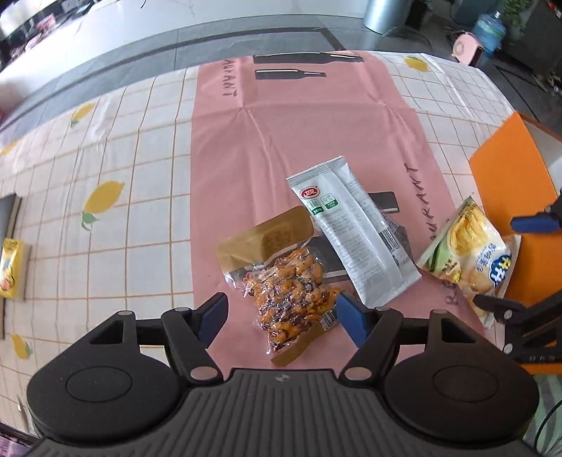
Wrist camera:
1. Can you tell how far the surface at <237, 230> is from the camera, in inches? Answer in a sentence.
The estimated depth of the surface at <237, 230> from the camera is 9.5 in.
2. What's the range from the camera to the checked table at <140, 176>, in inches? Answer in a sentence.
The image puts the checked table at <140, 176> at a depth of 10.1 in.
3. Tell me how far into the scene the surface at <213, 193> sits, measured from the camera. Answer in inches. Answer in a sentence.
The camera is separated from the surface at <213, 193> by 10.0 in.
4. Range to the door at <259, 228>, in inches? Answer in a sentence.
The camera can't see the door from here.
